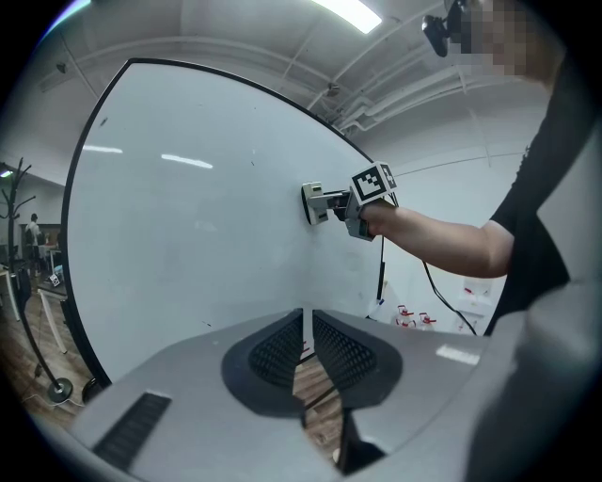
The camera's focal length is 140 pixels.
[INFO] the board at <188, 236> depth (cm): 23
[INFO] the surface at <275, 280> depth (cm): 36
[INFO] the eraser at <313, 216> depth (cm): 37
